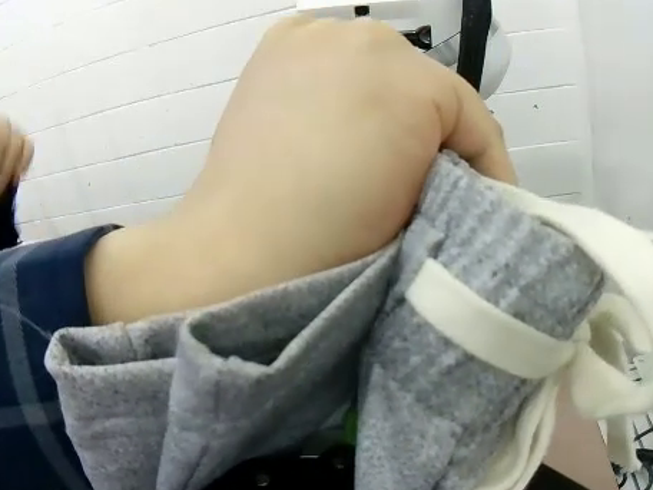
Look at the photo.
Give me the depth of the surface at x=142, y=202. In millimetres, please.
1798
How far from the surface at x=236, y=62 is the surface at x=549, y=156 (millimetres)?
1041
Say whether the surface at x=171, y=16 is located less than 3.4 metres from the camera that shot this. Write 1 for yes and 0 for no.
1
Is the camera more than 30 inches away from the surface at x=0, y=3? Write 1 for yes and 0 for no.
1
